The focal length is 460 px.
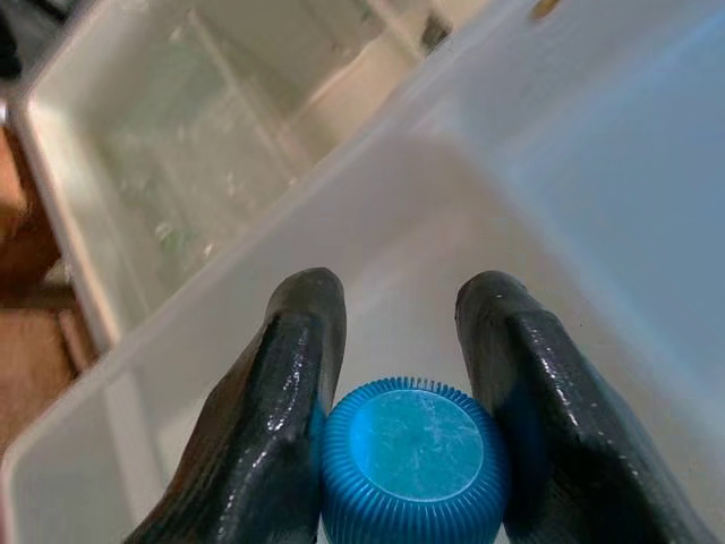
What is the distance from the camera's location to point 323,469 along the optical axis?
64mm

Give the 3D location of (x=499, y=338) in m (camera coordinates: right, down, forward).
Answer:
(0.022, 0.012, 0.073)

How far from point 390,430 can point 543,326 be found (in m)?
0.028

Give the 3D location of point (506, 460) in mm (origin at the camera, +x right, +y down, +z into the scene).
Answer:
(21, 28, 66)

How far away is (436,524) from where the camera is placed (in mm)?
59

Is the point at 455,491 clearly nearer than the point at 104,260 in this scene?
Yes

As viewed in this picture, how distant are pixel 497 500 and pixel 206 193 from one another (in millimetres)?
526

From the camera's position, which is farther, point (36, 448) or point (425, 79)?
point (36, 448)

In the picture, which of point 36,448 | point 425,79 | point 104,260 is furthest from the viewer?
point 104,260

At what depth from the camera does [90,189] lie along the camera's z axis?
542mm

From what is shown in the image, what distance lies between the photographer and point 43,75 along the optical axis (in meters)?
0.550

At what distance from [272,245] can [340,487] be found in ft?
0.539

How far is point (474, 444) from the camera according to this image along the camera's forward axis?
66 millimetres

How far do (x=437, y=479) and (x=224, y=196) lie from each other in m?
0.500

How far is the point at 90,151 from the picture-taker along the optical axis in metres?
0.582

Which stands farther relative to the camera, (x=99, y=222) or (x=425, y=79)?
(x=99, y=222)

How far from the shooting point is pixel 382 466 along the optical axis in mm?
64

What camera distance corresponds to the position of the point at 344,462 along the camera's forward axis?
0.210 ft

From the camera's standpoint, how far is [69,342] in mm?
447

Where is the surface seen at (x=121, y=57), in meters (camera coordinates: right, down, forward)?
(-0.294, -0.255, 0.563)

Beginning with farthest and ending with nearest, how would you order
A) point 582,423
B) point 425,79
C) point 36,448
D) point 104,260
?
point 104,260 > point 36,448 > point 425,79 > point 582,423

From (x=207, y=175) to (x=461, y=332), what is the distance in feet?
1.635
